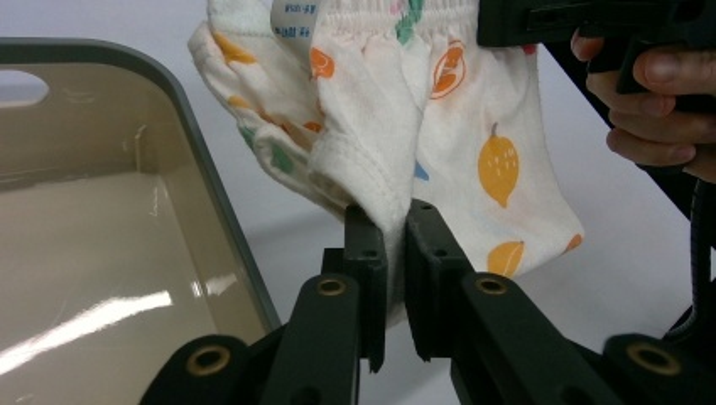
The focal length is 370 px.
Give the pixel coordinates of the cloth.
column 456, row 127

